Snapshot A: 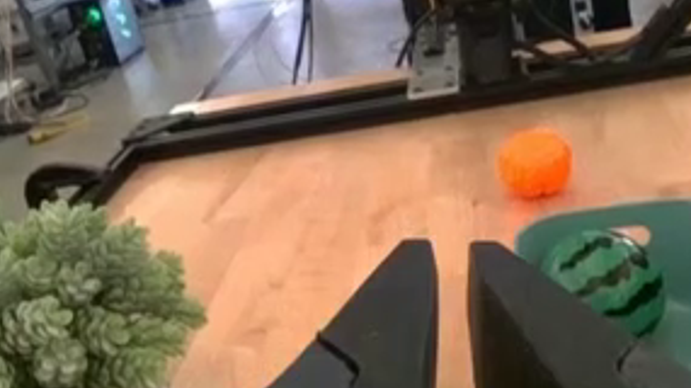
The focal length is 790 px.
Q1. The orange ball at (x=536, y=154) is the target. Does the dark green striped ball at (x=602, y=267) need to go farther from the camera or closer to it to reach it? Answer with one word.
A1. Farther.

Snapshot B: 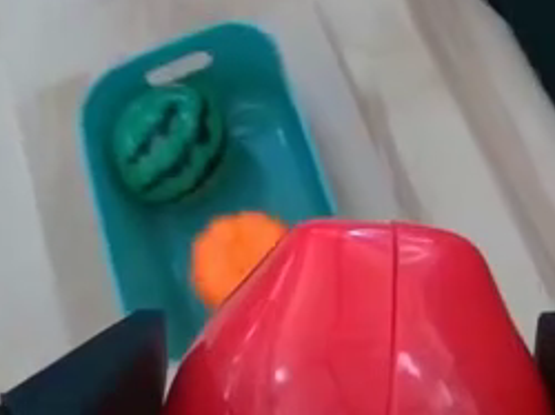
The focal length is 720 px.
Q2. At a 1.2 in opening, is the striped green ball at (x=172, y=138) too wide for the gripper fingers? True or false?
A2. True.

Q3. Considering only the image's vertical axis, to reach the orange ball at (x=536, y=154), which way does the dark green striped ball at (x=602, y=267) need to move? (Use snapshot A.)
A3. Up.

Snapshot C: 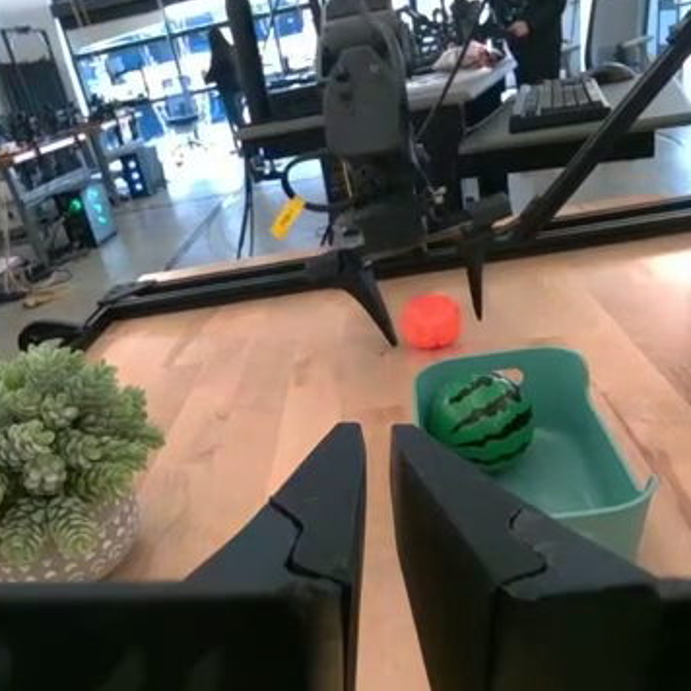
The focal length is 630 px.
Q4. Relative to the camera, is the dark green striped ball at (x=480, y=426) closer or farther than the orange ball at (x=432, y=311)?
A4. Closer.

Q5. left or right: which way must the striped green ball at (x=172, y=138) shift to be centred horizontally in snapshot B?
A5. Right.

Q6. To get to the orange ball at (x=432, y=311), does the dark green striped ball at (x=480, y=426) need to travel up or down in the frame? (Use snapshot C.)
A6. Up.

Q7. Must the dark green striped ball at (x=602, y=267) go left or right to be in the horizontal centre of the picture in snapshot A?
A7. Left.

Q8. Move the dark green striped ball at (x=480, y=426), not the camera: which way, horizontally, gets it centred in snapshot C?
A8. Left.

